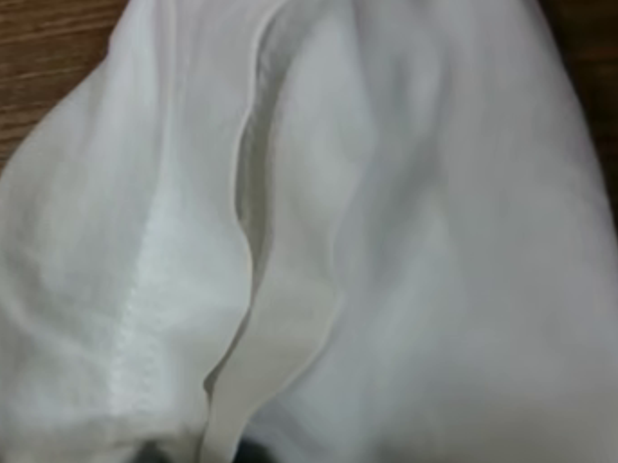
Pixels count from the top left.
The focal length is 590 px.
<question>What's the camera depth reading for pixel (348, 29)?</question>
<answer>10.7 centimetres.</answer>
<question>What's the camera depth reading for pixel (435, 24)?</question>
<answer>10.9 centimetres.</answer>
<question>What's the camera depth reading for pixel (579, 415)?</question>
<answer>9.9 centimetres.</answer>
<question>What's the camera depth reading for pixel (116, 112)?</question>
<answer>10.4 centimetres.</answer>
